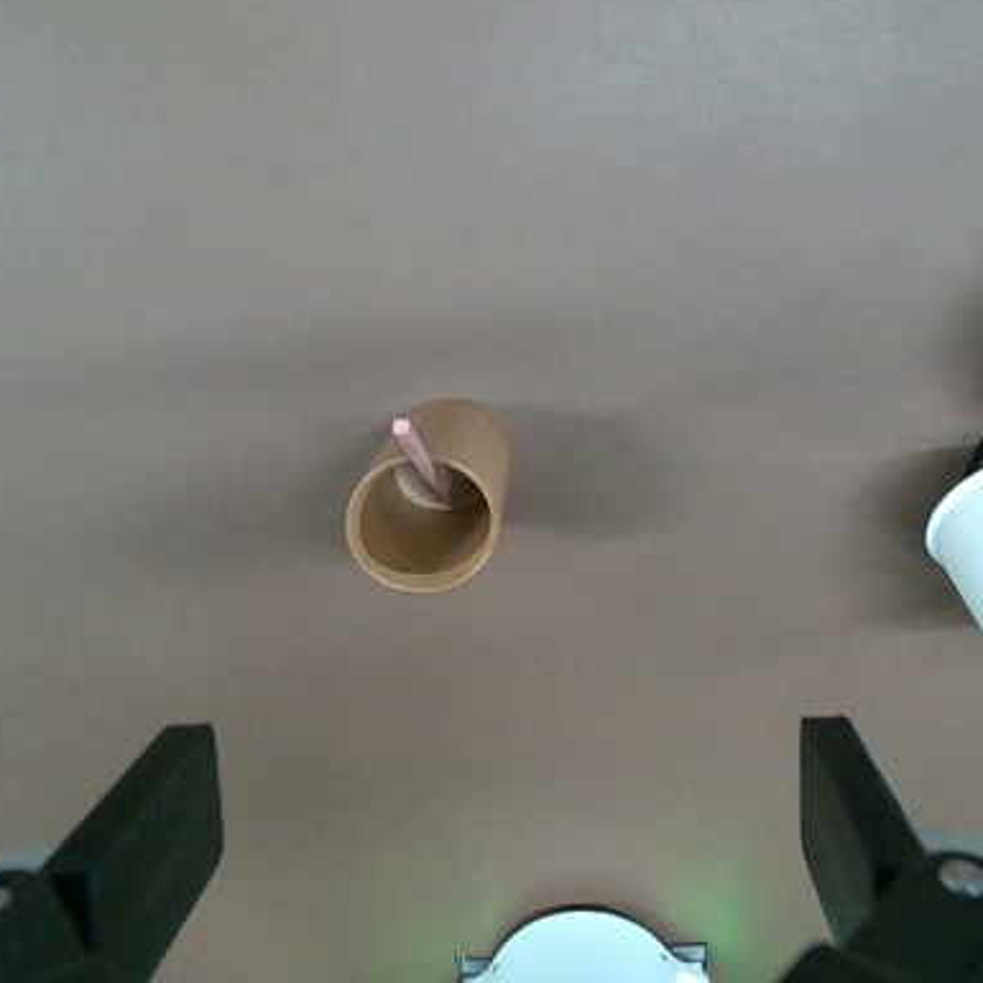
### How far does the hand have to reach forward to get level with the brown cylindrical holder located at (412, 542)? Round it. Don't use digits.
Sixteen inches.

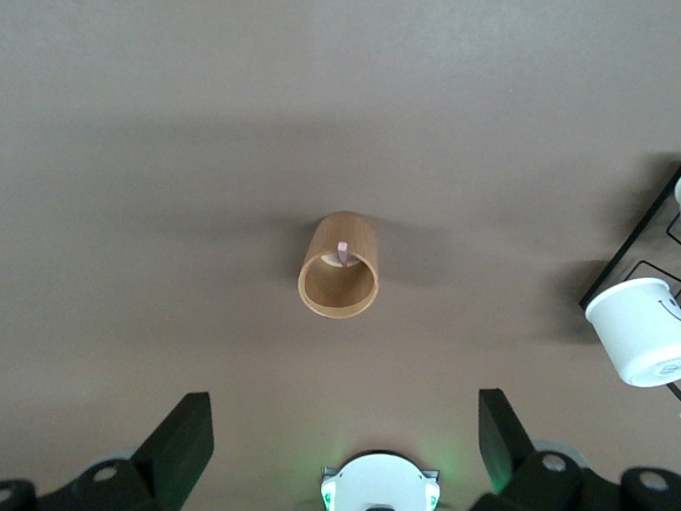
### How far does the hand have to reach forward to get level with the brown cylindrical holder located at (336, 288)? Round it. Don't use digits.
Fourteen inches.

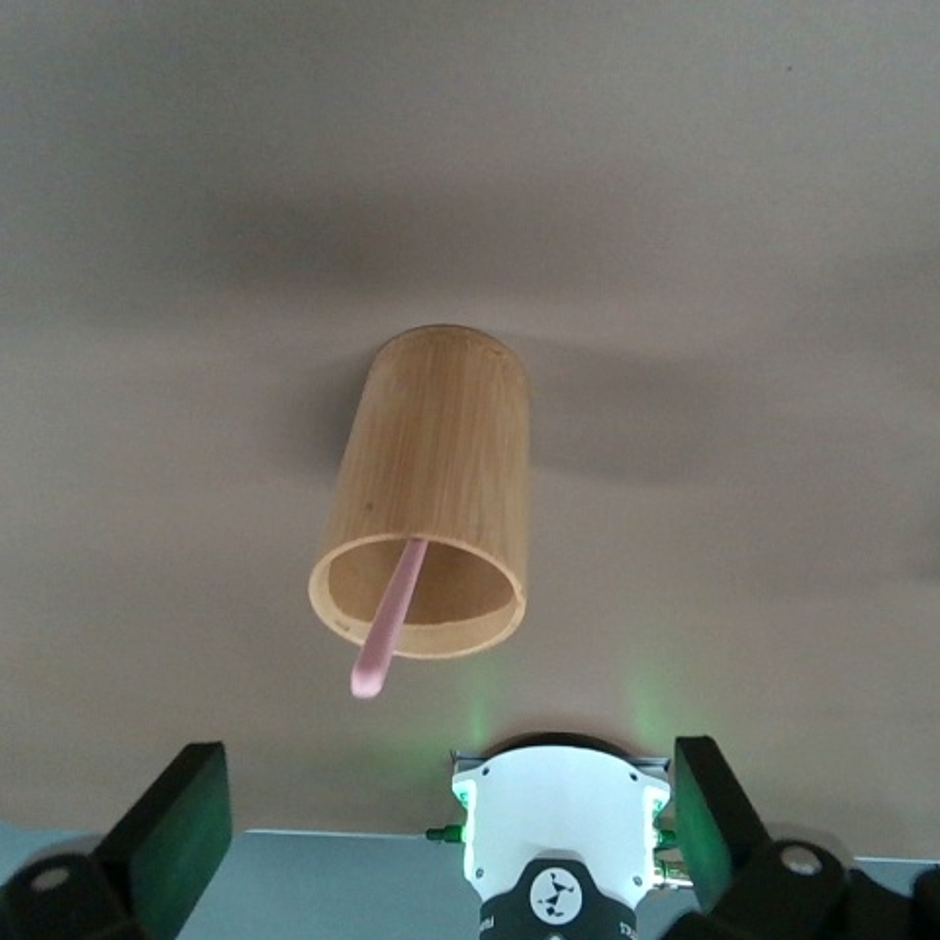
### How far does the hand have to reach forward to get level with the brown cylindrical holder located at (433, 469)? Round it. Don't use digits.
Five inches.

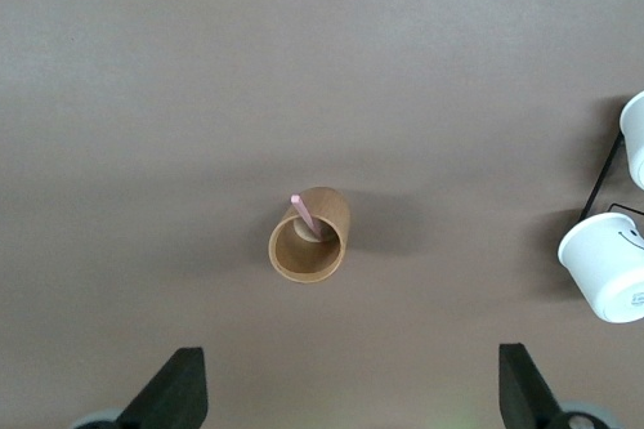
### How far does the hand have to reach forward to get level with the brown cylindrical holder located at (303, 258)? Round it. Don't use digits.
Seventeen inches.

